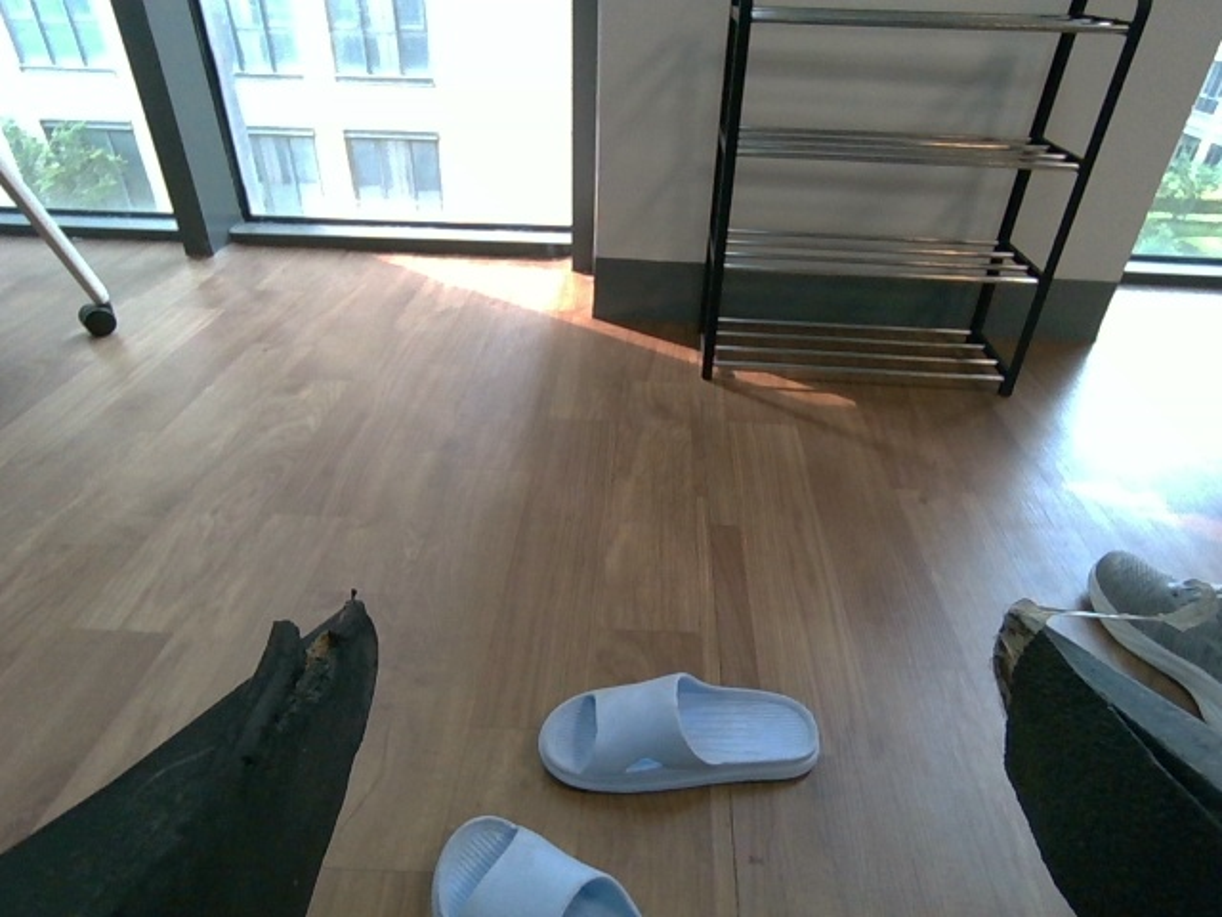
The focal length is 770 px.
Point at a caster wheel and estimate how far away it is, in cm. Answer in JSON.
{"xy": [100, 319], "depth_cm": 136.0}
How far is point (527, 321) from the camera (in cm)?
142.7
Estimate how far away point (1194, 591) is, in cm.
75.6
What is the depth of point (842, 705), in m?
0.707
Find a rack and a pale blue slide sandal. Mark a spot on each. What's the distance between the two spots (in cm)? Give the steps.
Rack: at (739, 342), depth: about 135.5 cm
Pale blue slide sandal: at (673, 730), depth: about 61.4 cm
Gap across the image: about 47.1 cm
Depth gap = 135.5 - 61.4 = 74.1 cm
Total distance = sqrt(gap across the image^2 + depth gap^2) = sqrt(47.1^2 + 74.1^2) = 87.8 cm
